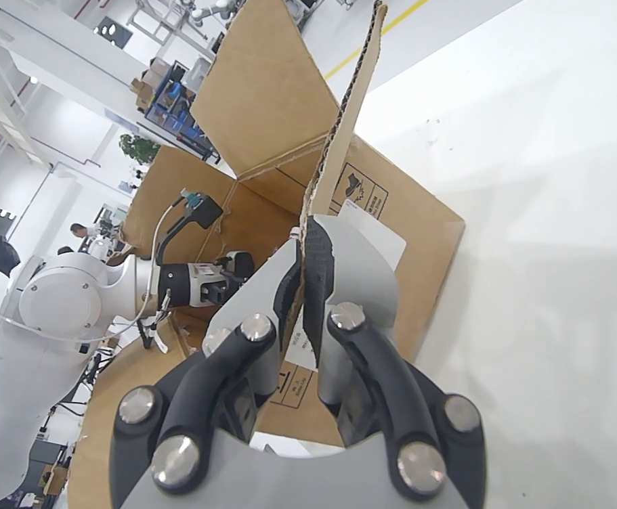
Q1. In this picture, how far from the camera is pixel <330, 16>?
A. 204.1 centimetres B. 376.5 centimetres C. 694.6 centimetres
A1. B.

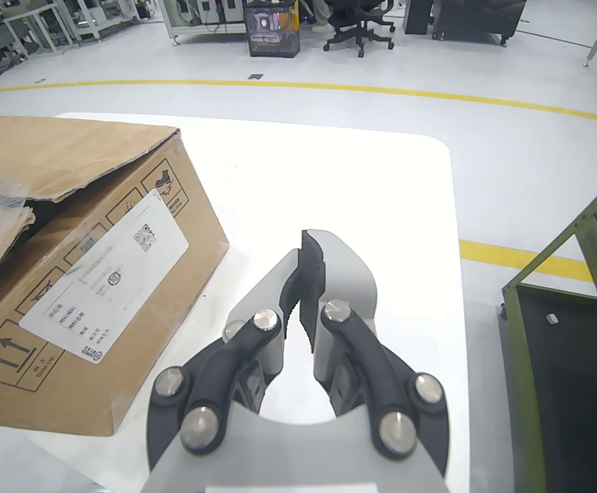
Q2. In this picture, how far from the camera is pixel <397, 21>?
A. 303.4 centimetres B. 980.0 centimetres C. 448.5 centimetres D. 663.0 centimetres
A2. A.

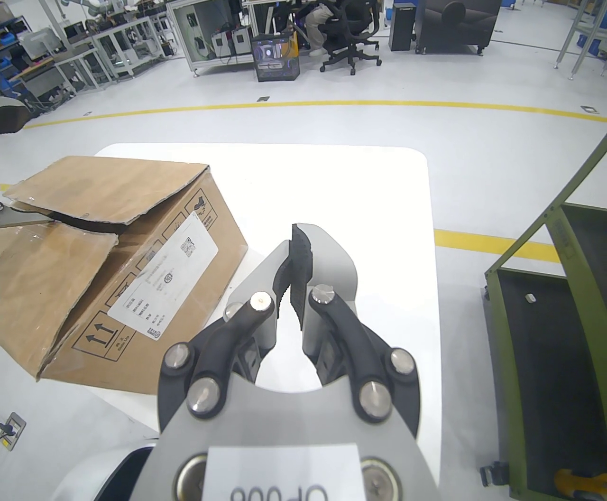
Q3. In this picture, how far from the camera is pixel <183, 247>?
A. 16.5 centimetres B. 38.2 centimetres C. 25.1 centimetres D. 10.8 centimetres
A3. C.

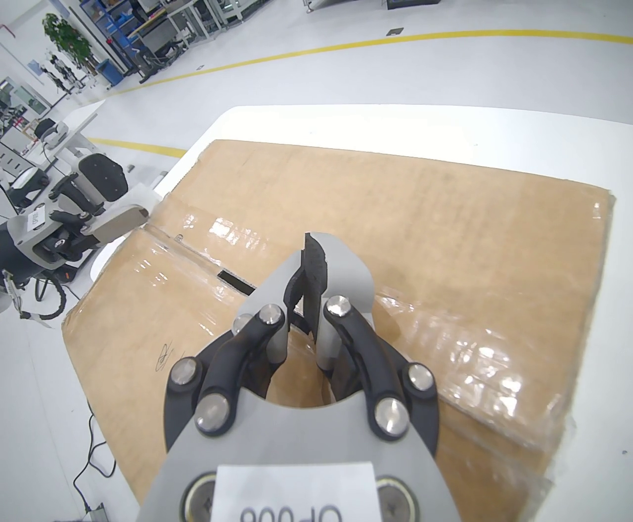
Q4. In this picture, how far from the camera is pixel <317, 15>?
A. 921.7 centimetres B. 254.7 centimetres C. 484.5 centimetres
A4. B.

